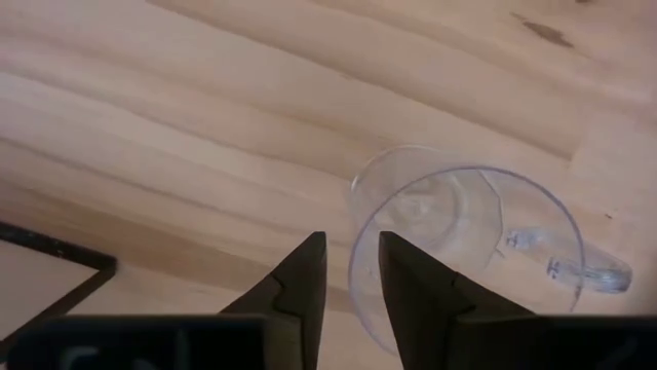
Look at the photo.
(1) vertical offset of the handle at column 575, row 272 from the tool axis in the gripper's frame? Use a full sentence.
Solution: The TCP, moving up or down in gripper coordinates to center on the handle at column 575, row 272, needs to go 64mm down.
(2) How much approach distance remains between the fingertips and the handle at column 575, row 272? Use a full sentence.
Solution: Measured along the approach axis, the fingertips are short of the handle at column 575, row 272 by 74mm.
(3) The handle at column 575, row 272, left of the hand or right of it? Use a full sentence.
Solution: To grasp the handle at column 575, row 272, the jaws have to slide right.
